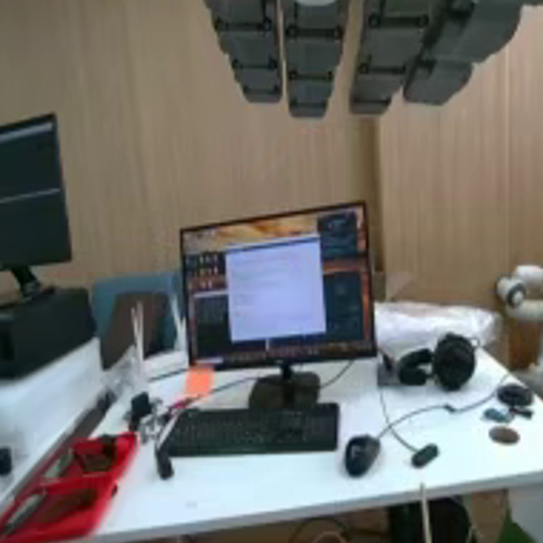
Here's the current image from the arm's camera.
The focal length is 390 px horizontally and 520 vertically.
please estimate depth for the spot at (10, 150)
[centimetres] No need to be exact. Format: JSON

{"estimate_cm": 116}

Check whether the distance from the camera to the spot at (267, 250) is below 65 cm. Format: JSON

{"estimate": false}

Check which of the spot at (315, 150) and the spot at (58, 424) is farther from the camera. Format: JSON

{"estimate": "spot at (315, 150)"}

